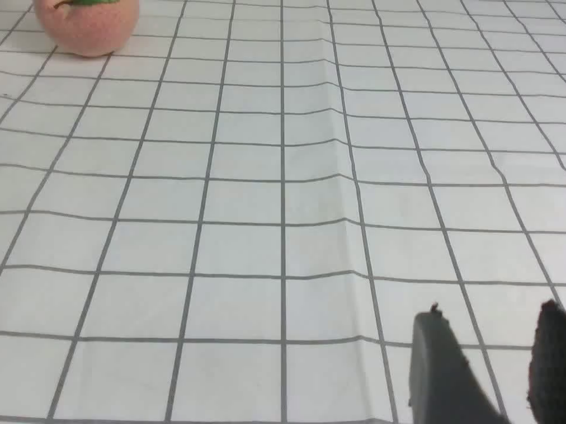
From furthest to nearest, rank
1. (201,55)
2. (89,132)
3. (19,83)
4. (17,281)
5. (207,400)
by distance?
(201,55), (19,83), (89,132), (17,281), (207,400)

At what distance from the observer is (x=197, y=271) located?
0.27 metres

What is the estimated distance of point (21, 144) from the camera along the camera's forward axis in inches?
13.58

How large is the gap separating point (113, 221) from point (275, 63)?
20.8 centimetres

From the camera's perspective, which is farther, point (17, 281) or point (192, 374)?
point (17, 281)

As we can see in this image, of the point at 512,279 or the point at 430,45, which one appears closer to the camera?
the point at 512,279

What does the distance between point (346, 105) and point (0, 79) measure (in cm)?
25.8

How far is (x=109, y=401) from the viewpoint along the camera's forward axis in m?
0.22

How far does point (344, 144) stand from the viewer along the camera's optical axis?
357 millimetres

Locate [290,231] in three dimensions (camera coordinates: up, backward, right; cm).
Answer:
(-1.1, -29.5, 0.4)

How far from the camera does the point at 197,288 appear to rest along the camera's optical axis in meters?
0.26

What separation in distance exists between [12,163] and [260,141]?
154mm

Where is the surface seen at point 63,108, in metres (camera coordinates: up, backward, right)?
(0.073, -0.378, -0.154)

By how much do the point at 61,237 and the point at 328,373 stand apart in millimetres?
159

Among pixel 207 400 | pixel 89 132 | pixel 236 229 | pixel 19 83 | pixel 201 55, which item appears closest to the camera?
pixel 207 400

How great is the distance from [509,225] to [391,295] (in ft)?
0.30

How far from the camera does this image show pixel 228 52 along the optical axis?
1.475 feet

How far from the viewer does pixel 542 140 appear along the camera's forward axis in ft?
1.21

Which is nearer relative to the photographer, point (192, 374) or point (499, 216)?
point (192, 374)

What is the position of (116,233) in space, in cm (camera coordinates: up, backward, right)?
(-1.2, -29.0, -9.0)

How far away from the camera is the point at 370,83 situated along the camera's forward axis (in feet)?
1.37

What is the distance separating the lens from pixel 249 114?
38.1 centimetres

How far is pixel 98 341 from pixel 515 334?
192 mm
